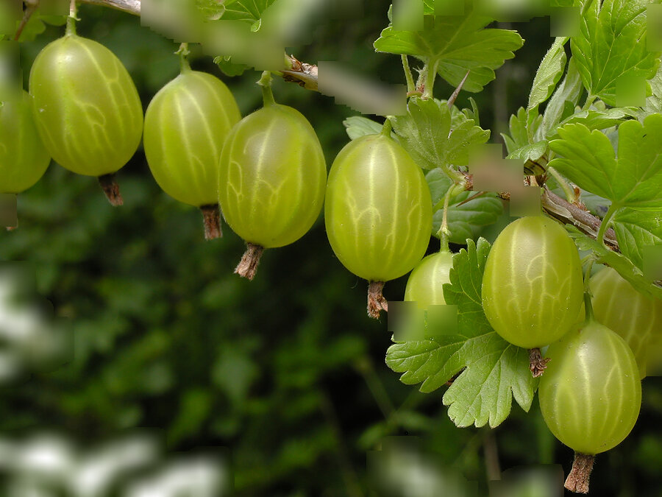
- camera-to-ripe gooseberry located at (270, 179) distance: 15.4 centimeters
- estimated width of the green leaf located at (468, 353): 2.7 centimeters
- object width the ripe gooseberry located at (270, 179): 1.6 centimeters
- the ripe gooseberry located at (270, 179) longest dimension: 3.2 centimeters
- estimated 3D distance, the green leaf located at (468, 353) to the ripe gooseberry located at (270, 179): 4.2 centimeters
